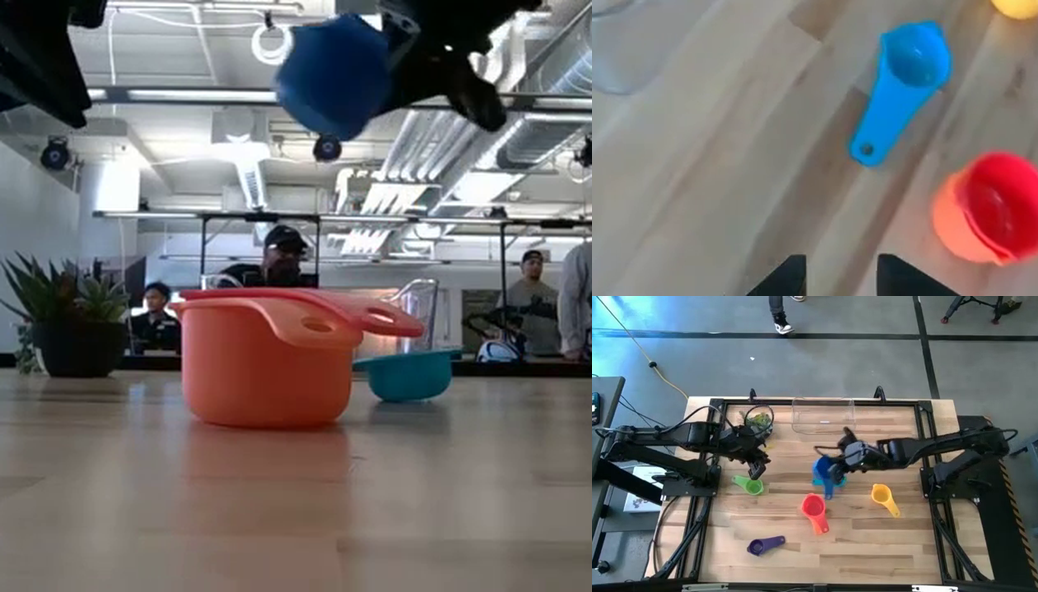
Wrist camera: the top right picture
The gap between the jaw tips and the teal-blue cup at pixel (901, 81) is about 27.7 centimeters.
